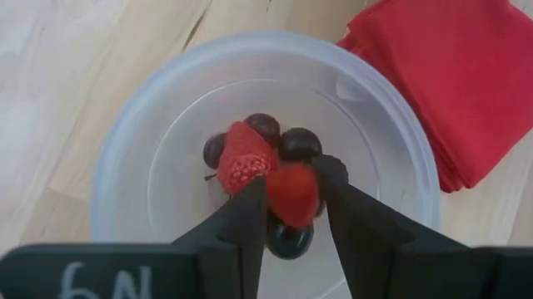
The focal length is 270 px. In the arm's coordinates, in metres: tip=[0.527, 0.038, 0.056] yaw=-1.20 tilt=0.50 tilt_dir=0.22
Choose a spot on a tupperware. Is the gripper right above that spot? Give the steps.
Tupperware: at (142, 167)
Going straight down, the gripper lands at: (291, 194)
Error right in the picture ≈ -0.080 m
Error up in the picture ≈ 0.014 m
Picture right, in the arm's axes = (cos(yaw), sin(yaw)) = (cos(-1.20), sin(-1.20)) = (0.362, -0.932)
Picture up, in the arm's axes = (-sin(yaw), cos(yaw)) = (0.932, 0.362)
Move = error right * picture right + error up * picture up = -0.080 * (0.362, -0.932) + 0.014 * (0.932, 0.362) = (-0.016, 0.080) m
Goal = tip + move = (0.527, 0.038) + (-0.016, 0.080) = (0.511, 0.118) m
Length of the move = sqrt((-0.016)^2 + 0.080^2) = 0.082 m
Lined up (within 0.02 m)? 0.082 >= 0.02, so no
